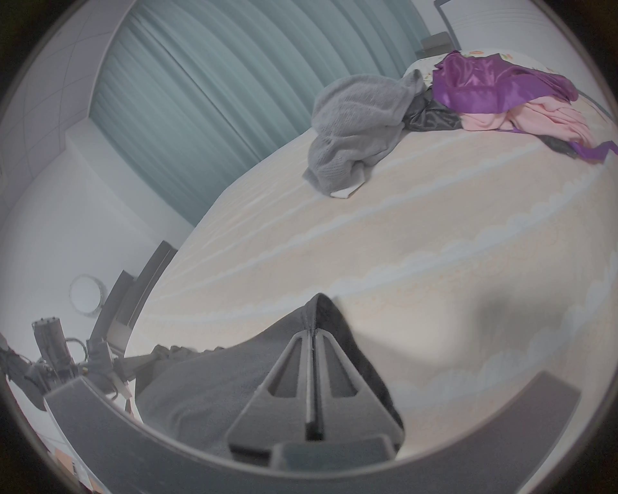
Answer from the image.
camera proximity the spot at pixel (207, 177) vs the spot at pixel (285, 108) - the spot at pixel (285, 108)
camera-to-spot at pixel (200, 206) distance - 1.9 meters
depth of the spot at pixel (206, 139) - 1.2 meters
